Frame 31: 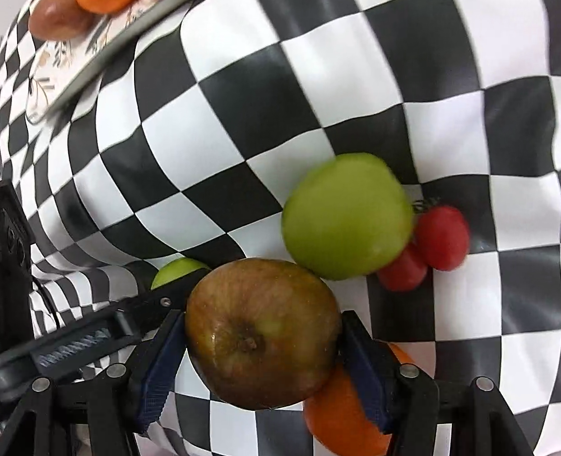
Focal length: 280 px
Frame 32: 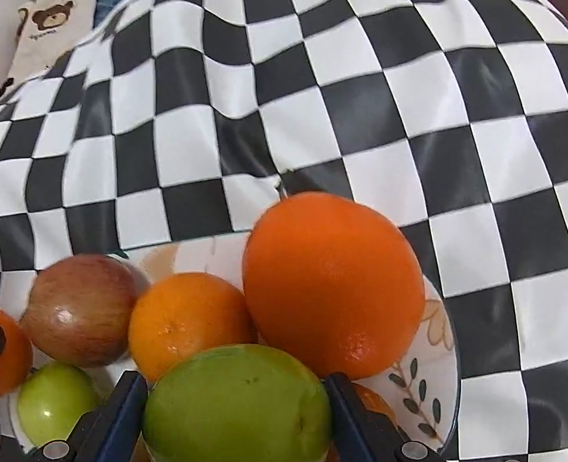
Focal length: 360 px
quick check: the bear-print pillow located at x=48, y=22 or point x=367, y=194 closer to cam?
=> point x=367, y=194
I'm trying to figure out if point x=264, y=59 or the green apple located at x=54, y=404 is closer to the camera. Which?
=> green apple located at x=54, y=404
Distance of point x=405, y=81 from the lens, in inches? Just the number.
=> 7.6
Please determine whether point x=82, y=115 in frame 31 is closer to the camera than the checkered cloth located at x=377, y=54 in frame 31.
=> no
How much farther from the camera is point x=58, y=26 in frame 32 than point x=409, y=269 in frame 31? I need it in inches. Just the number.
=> 29.7
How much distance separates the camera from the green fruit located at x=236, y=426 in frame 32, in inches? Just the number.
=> 3.3
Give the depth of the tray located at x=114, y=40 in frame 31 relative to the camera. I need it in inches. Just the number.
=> 4.9
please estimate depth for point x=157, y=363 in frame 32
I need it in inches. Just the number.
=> 5.9
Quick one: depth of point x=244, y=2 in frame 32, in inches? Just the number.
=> 10.1
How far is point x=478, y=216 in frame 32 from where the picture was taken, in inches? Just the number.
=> 7.0
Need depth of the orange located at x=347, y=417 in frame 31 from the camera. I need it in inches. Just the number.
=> 3.7
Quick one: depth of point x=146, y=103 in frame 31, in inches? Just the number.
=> 5.1
